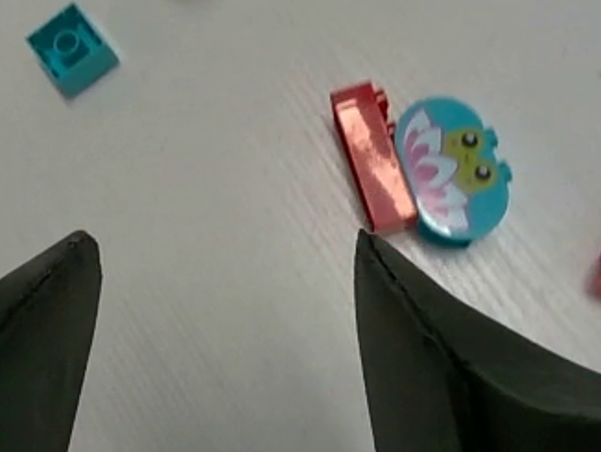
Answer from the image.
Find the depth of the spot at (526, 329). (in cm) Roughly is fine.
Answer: 32 cm
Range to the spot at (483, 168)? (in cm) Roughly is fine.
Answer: 31 cm
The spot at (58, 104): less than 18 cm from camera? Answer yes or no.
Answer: no
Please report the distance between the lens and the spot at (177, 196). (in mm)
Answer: 349 mm
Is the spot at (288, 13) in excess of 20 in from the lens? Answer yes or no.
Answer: no
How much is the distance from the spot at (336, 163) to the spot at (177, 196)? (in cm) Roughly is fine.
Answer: 8 cm
